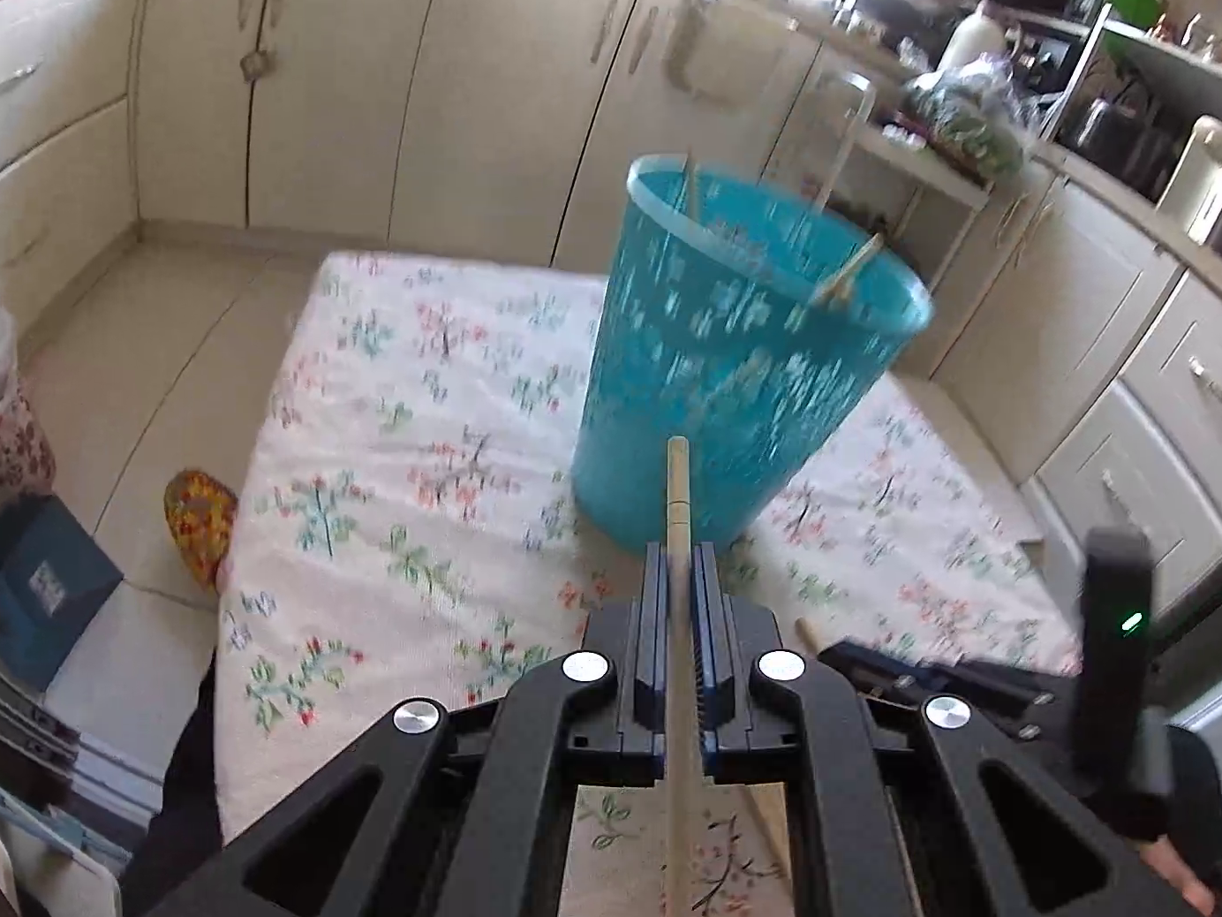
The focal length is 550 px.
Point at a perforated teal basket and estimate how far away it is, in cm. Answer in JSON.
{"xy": [726, 369], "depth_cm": 18.4}
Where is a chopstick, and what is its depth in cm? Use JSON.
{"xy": [675, 502], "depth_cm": 14.1}
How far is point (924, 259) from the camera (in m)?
1.07
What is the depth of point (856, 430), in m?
0.41
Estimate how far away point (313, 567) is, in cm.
18.7
